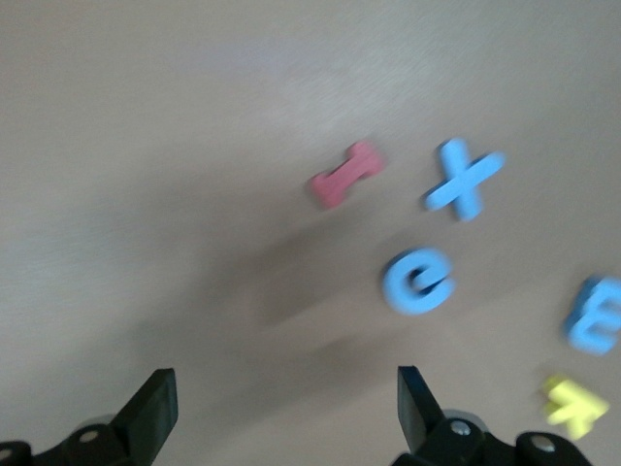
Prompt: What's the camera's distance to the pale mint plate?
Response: not found

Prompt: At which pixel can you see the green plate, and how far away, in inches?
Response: green plate not visible

